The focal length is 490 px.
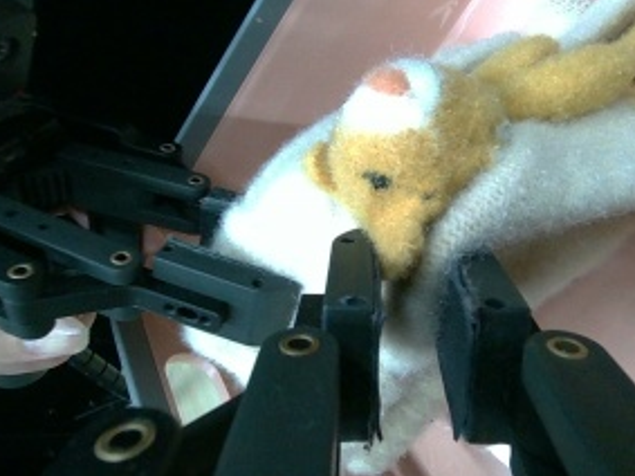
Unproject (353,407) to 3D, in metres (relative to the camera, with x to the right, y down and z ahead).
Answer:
(0.006, 0.027, 0.077)

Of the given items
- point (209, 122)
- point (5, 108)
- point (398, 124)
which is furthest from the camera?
point (209, 122)

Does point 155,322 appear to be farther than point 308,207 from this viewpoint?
Yes

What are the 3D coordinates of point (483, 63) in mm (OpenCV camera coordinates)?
(45, -47, 127)

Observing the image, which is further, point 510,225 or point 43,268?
point 43,268

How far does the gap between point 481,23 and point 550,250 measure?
0.460ft

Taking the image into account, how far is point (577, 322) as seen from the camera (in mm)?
161

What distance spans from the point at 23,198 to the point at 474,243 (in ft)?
0.476

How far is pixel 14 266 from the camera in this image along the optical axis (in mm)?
129

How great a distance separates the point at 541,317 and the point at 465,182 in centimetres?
8.3

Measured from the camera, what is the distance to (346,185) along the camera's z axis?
0.413 ft

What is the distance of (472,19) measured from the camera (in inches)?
8.82

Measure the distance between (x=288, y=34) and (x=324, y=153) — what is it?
9.0 centimetres

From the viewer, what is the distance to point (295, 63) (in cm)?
20.9

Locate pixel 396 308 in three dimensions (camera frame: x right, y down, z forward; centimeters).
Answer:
(1.6, 1.5, 10.0)

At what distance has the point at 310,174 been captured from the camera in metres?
0.138

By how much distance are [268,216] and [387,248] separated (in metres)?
0.060

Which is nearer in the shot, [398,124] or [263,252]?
[398,124]

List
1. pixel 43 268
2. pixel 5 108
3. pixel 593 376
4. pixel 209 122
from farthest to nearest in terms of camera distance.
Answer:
pixel 209 122, pixel 5 108, pixel 43 268, pixel 593 376

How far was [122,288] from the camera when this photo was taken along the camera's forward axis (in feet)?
0.443

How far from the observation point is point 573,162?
11.7 cm

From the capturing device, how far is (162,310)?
0.458 ft
